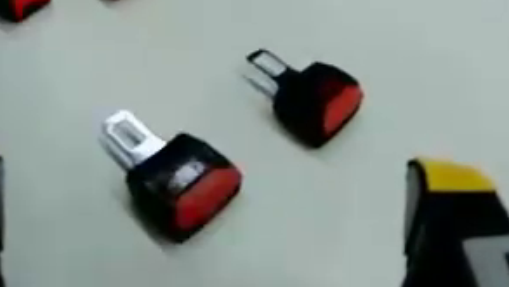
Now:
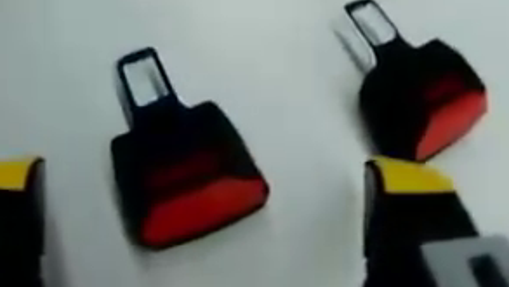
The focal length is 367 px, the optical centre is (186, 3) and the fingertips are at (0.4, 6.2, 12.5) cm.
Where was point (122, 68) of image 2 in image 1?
[106, 130]
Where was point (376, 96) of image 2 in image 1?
[284, 105]
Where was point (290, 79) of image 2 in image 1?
[222, 111]
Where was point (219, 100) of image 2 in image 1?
[187, 131]
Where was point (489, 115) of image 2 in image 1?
[365, 99]
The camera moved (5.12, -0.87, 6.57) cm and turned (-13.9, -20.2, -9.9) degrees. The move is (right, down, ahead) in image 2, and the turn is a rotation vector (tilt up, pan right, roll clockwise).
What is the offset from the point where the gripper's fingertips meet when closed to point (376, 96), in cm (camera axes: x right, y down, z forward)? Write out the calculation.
Match in image 1: (284, 105)
Lens distortion: large, but it mostly cancels out here
With the camera's turn undone = (284, 105) rotated by (13.9, 20.2, 9.9) degrees = (420, 51)
Parallax in y = 51 − 96 = -45 px
Pixels from centre = 51 − 3 = 48 px
Depth = (focal length × move down − pixels from centre × move ahead) ÷ parallax = (367 × (-0.87) − 48 × 6.57) ÷ (-45) = (-319.29 − 315.36) ÷ (-45) = -634.65 ÷ (-45) = 14.1 cm
Right of the camera ≈ 8.3 cm
Down from the camera ≈ 4.1 cm
From the fingertips = (right, down, depth) − fingertips = (8.3, 4.1, 14.1) − (0.4, 6.2, 12.5) = (7.9, -2.1, 1.6) cm
Would the fingertips close on that exact spot? no
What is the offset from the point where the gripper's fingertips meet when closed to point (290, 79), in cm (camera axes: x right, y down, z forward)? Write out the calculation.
Match in image 1: (222, 111)
Lens distortion: too large to triangulate
Depth ≈ 16.7 cm
Right of the camera ≈ 5.0 cm
Down from the camera ≈ 3.6 cm
From the fingertips = (right, down, depth) − fingertips = (5.0, 3.6, 16.7) − (0.4, 6.2, 12.5) = (4.6, -2.6, 4.2) cm
Would the fingertips close on that exact spot? no
